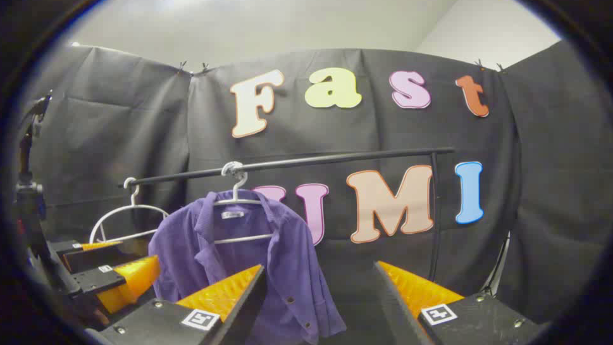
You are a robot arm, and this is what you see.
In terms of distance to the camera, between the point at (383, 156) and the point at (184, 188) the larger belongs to the point at (184, 188).
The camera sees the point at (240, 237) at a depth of 436 millimeters.
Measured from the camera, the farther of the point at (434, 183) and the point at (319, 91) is the point at (319, 91).
